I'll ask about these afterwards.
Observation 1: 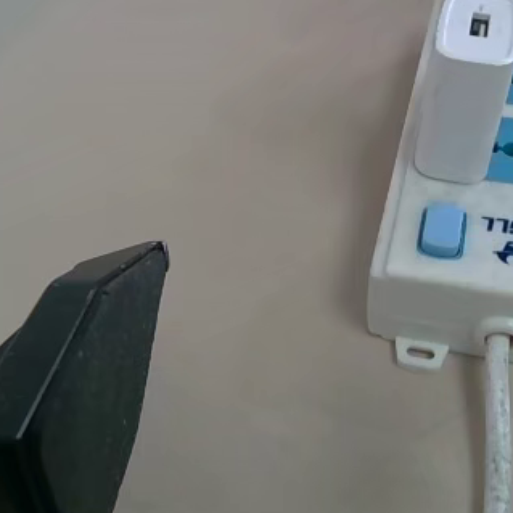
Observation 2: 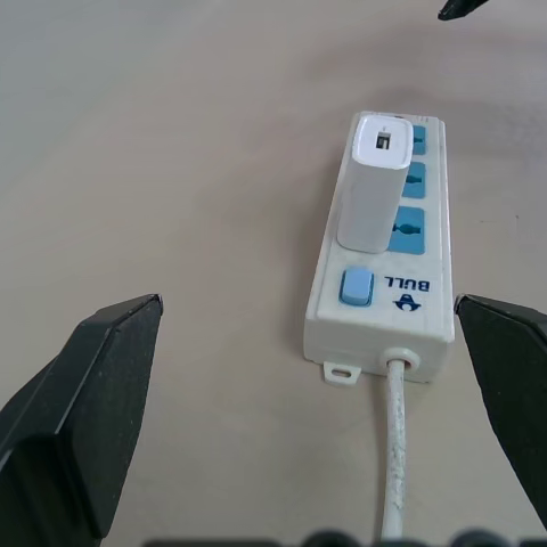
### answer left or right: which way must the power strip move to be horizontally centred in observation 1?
left

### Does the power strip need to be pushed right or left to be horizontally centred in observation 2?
left

